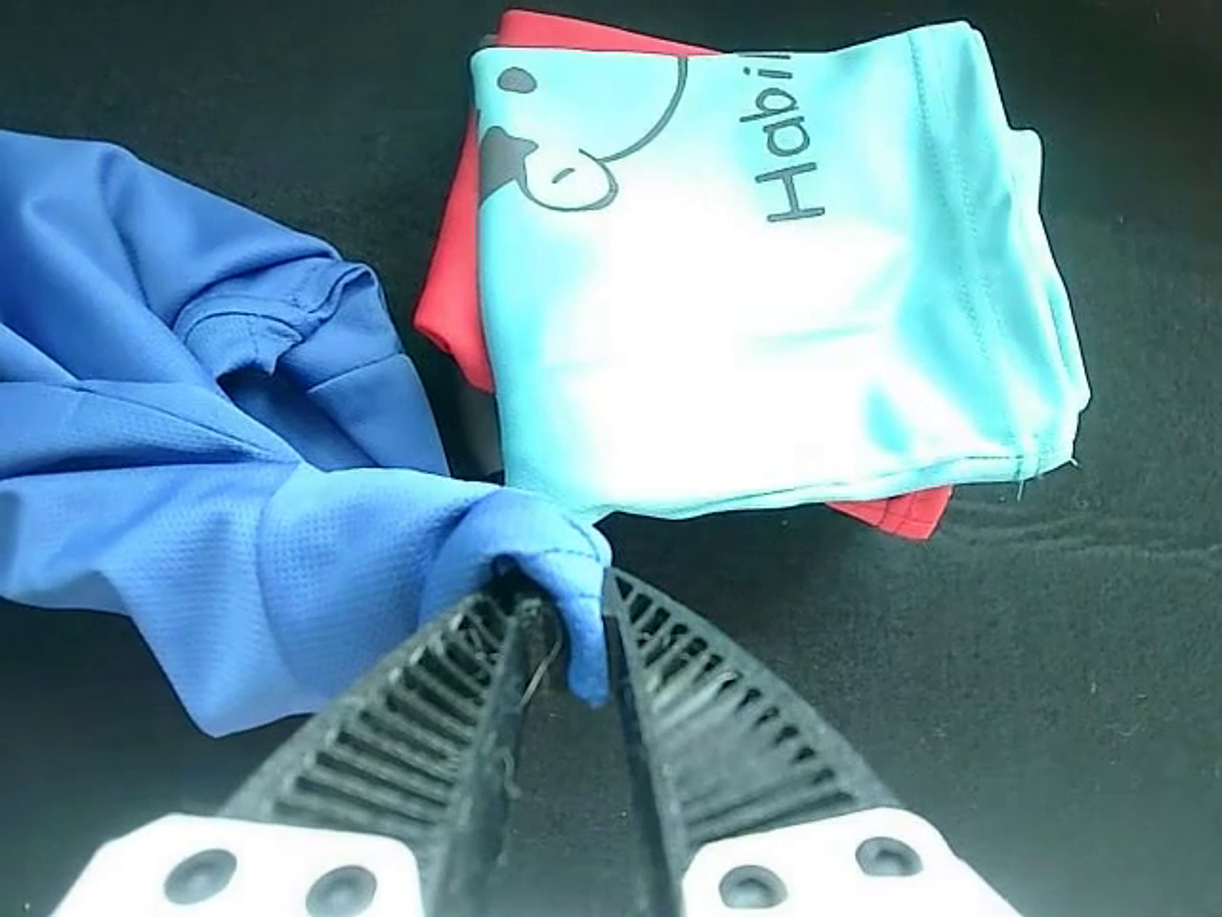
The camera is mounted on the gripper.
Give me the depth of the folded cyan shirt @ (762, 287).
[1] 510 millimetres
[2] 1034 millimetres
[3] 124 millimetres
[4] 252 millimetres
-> [4]
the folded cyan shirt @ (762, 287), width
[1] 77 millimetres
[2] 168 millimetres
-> [2]
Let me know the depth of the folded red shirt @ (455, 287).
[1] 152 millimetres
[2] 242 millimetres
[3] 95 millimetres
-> [2]
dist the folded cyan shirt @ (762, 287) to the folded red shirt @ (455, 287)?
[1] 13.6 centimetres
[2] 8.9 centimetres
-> [2]
